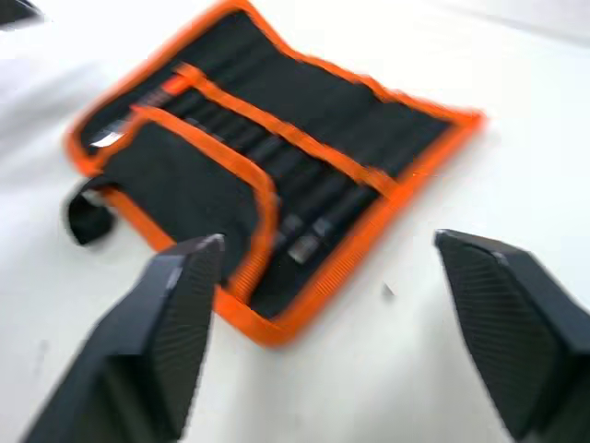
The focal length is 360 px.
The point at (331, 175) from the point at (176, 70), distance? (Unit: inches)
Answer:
About 5.7 in
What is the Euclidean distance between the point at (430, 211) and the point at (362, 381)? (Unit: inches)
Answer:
About 3.1 in
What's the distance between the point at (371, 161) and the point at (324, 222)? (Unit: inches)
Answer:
About 1.6 in
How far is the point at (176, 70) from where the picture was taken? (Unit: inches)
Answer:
About 9.7 in
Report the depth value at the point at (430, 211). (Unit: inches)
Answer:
About 6.3 in
